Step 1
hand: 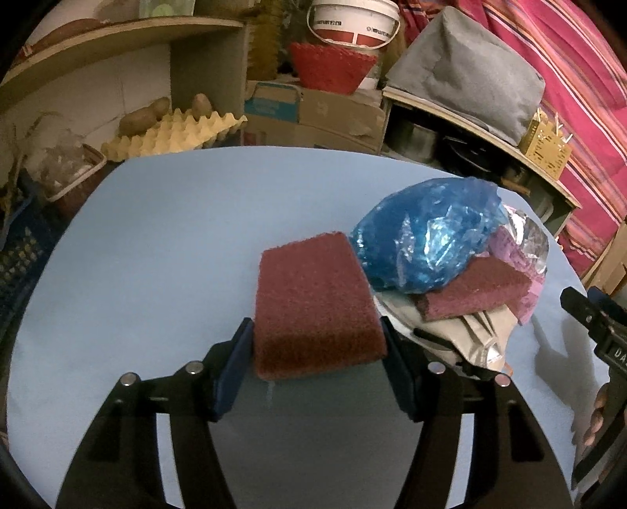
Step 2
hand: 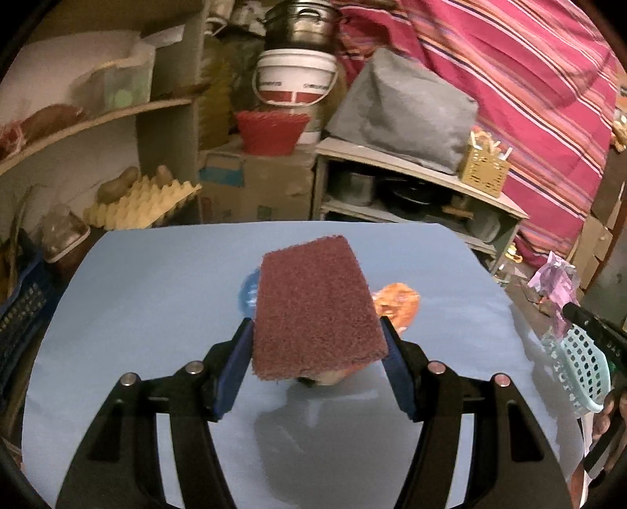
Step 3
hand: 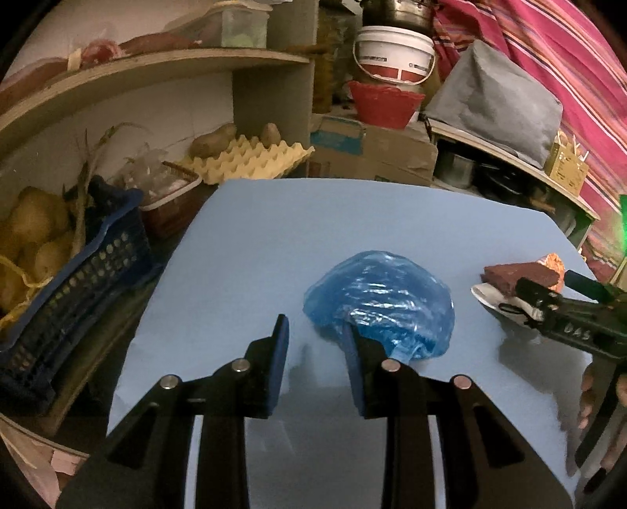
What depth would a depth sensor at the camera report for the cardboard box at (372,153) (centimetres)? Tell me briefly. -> Approximately 60.4 centimeters.
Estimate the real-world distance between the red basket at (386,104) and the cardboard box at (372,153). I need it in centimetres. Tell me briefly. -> approx 15.6 centimeters
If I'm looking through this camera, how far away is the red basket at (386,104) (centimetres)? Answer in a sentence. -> The red basket at (386,104) sits about 55.1 centimeters away.
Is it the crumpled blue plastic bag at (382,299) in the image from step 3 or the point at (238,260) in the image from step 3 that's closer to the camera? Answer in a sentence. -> The crumpled blue plastic bag at (382,299) in the image from step 3 is nearer the lens.
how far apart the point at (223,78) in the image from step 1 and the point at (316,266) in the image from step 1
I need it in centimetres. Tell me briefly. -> Straight line: 61.0 centimeters.
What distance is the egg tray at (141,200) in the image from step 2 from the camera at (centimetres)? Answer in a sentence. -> I'd estimate 53.4 centimeters.
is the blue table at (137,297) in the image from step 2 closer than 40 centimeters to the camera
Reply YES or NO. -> YES
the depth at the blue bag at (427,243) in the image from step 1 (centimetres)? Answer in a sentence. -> Its depth is about 10.9 centimeters.
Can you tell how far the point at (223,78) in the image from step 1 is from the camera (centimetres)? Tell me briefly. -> Depth: 45.6 centimeters.
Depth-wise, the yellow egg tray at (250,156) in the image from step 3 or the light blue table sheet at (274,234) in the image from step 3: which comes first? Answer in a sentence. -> The light blue table sheet is in front.
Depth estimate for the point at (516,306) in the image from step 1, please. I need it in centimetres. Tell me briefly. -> Estimated at 14.9 centimeters.
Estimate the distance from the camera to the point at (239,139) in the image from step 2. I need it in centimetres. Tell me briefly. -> 81.4 centimeters, roughly.
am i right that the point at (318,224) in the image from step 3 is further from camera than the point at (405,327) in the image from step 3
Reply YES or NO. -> YES
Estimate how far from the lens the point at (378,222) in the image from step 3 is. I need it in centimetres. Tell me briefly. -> Maybe 28.1 centimeters.
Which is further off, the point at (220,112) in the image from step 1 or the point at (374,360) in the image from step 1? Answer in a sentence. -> The point at (220,112) in the image from step 1, it's more distant.
